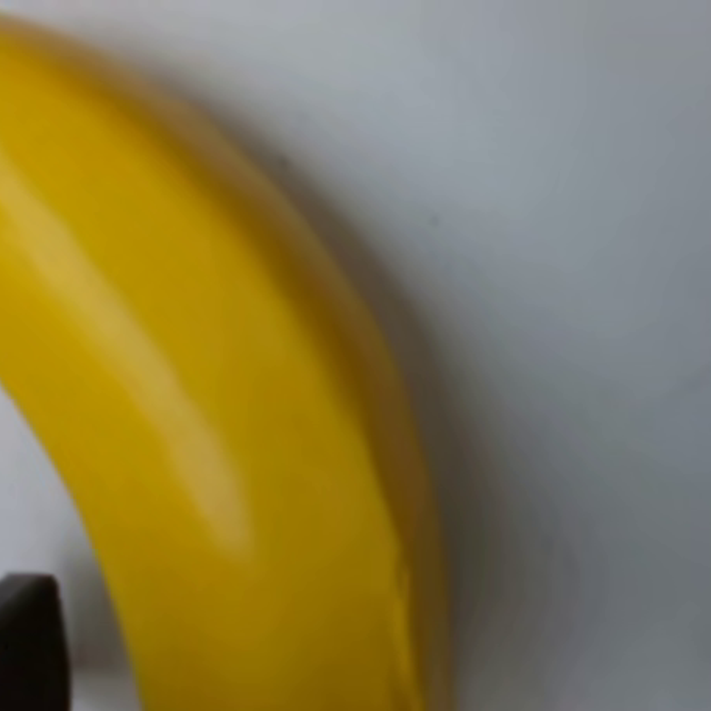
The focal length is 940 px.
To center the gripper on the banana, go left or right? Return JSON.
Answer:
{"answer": "left"}
